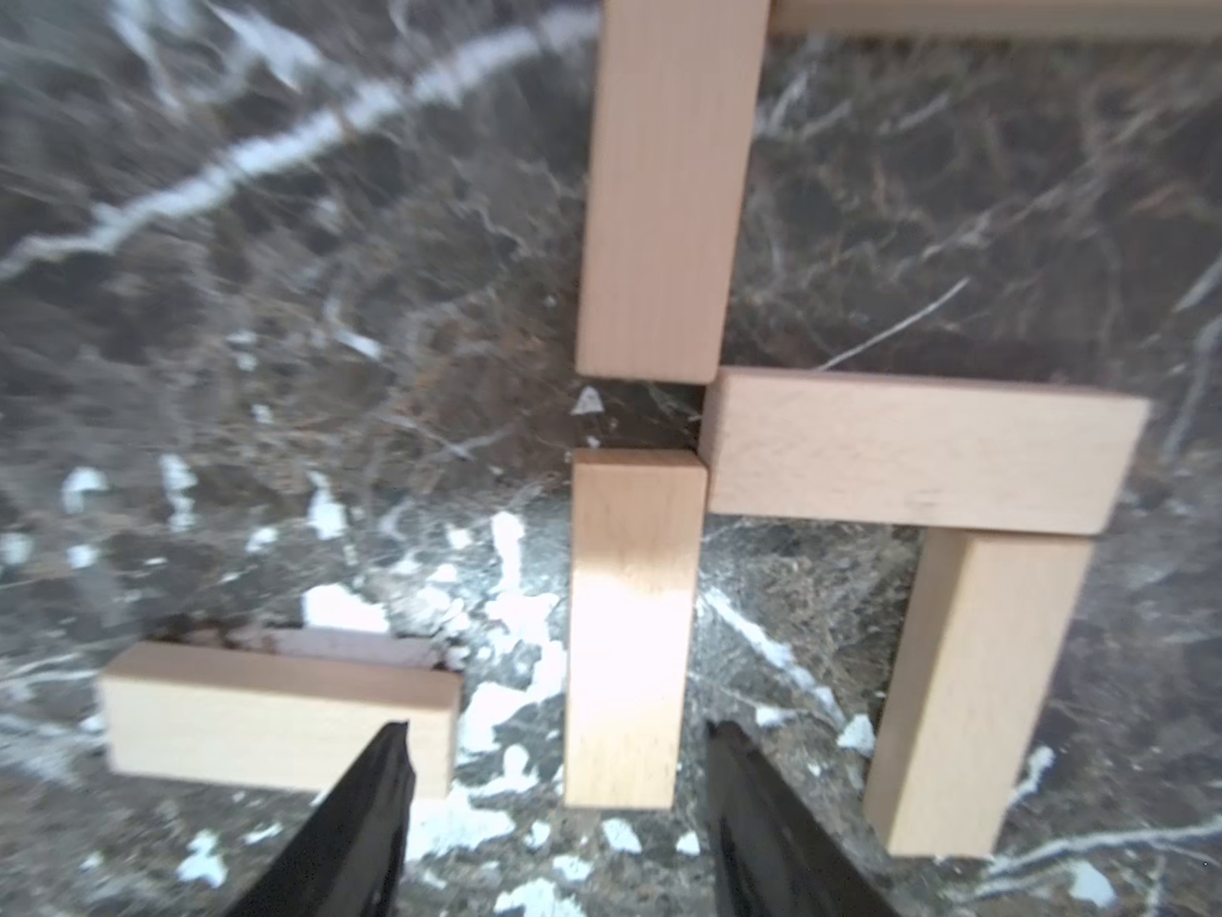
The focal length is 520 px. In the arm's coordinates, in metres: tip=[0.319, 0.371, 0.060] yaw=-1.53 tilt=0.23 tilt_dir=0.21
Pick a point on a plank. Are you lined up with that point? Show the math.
Plank: at (635, 488)
Where the gripper would land: (565, 650)
Gap right in the picture ≈ 0.016 m
Gap up in the picture ≈ 0.039 m
Picture right, in the arm's axes = (cos(yaw), sin(yaw)) = (cos(-1.53), sin(-1.53)) = (0.041, -0.999)
Picture up, in the arm's axes = (-sin(yaw), cos(yaw)) = (0.999, 0.041)
Move = gap right × picture right + gap up × picture up = 0.016 × (0.041, -0.999) + 0.039 × (0.999, 0.041) = (0.040, -0.014) m
Target = tip + move = (0.319, 0.371) + (0.040, -0.014) = (0.359, 0.357) m
Distance to move = √(0.040² + (-0.014)²) = 0.042 m
Lined up (within 0.02 m)? 0.042 ≥ 0.02, so no
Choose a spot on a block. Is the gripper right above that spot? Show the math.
Block: at (677, 49)
Where the gripper would land: (565, 650)
Gap right in the picture ≈ 0.020 m
Gap up in the picture ≈ 0.116 m
Picture right, in the arm's axes = (cos(yaw), sin(yaw)) = (cos(-1.53), sin(-1.53)) = (0.041, -0.999)
Picture up, in the arm's axes = (-sin(yaw), cos(yaw)) = (0.999, 0.041)
Move = gap right × picture right + gap up × picture up = 0.020 × (0.041, -0.999) + 0.116 × (0.999, 0.041) = (0.117, -0.015) m
Target = tip + move = (0.319, 0.371) + (0.117, -0.015) = (0.436, 0.356) m
Distance to move = √(0.117² + (-0.015)²) = 0.118 m
Lined up (within 0.02 m)? 0.118 ≥ 0.02, so no
